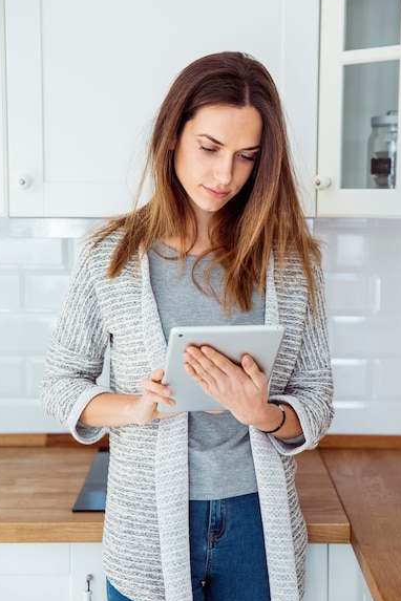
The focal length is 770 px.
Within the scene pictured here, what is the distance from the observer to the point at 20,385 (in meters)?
2.08

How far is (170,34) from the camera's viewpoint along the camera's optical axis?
61.6 inches

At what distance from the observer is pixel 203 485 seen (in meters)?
1.28

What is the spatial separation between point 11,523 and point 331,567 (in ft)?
2.13

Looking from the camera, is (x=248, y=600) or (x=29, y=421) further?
(x=29, y=421)

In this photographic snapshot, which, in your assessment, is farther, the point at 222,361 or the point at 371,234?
the point at 371,234

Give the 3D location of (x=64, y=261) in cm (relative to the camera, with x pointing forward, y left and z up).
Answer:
(205, 36, 10)

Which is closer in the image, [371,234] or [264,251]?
[264,251]

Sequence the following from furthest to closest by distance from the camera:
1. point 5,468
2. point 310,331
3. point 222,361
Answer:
point 5,468
point 310,331
point 222,361

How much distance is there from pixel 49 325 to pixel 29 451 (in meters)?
0.33

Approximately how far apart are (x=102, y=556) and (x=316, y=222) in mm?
975

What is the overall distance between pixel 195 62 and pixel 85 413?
2.06 ft

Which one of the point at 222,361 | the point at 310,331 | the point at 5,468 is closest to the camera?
the point at 222,361

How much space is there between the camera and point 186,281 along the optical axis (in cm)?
134

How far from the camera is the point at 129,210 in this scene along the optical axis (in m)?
1.63

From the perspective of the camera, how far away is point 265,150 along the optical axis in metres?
1.33

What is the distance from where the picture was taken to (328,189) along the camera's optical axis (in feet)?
5.21

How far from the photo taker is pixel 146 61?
1.57 metres

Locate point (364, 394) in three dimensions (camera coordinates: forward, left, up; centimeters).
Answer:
(206, -44, -25)

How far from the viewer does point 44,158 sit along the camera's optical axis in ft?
5.26

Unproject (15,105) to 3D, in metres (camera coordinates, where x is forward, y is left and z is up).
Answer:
(1.59, 0.38, 0.40)

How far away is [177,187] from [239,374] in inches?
16.0

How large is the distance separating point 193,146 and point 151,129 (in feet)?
0.64
